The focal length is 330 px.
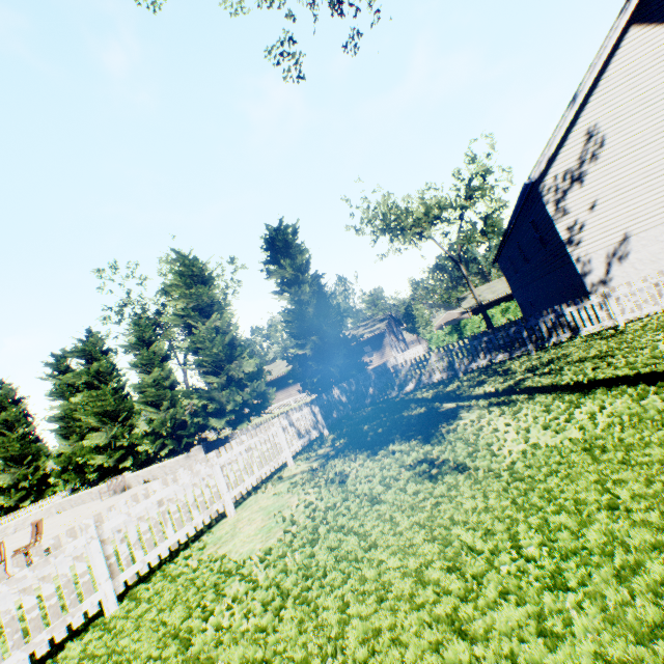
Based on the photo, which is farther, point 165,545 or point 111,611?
point 165,545

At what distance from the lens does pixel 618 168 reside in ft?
38.4

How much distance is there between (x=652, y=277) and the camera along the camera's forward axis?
10.4 metres

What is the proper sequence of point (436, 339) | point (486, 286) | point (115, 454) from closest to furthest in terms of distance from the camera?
point (115, 454) → point (436, 339) → point (486, 286)

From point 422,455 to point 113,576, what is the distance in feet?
17.7

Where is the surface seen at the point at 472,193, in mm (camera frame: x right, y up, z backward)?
(14384, 14171, -33969)

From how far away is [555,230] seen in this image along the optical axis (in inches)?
499

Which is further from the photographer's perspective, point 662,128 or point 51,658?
point 662,128

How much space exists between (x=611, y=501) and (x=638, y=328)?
29.1ft

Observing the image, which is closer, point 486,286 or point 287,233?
point 287,233

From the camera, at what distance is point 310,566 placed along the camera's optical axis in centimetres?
400

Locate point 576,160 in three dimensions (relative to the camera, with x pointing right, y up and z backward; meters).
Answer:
(8.95, 6.29, -12.16)

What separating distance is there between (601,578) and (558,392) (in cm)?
499

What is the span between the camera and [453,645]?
2281 mm

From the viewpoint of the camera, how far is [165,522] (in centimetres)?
608

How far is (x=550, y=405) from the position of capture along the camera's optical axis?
6168 mm

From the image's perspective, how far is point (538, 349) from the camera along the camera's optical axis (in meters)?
12.3

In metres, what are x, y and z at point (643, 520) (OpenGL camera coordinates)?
(2.48, -1.50, -2.64)

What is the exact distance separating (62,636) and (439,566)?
5061 millimetres

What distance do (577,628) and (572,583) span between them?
0.39 metres

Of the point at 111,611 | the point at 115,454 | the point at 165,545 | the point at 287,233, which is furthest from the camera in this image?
the point at 115,454

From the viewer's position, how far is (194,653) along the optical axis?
3.34 m

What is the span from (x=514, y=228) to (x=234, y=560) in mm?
20507
